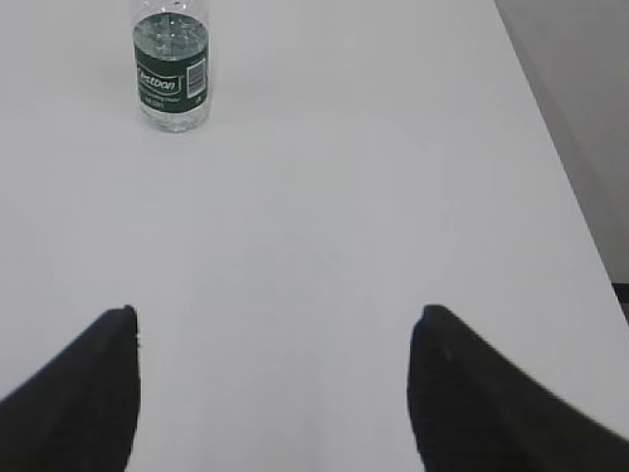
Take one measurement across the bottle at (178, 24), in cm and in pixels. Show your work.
Actual size ~ 5.3 cm
Edges: (132, 25), (207, 24)
Size in the image = sqrt((207 - 132)**2 + (25 - 24)**2) = 75 px
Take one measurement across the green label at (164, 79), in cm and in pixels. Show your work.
Actual size ~ 5.3 cm
Edges: (137, 79), (206, 79)
Size in the image = 206 - 137 = 69 px
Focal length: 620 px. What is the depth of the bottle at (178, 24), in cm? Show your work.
Depth = focal length * actual size / size in the image = 620 * 5.3 / 75 = 43.8 cm
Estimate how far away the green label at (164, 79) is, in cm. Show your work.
Depth = focal length * actual size / size in the image = 620 * 5.3 / 69 = 47.6 cm
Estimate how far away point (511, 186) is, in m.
0.511
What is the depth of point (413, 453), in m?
0.360
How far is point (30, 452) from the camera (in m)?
0.073
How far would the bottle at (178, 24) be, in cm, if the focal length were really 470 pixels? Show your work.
Depth = focal length * actual size / size in the image = 470 * 5.3 / 75 = 33.2 cm
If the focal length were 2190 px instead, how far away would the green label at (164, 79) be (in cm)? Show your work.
Depth = focal length * actual size / size in the image = 2190 * 5.3 / 69 = 168.2 cm
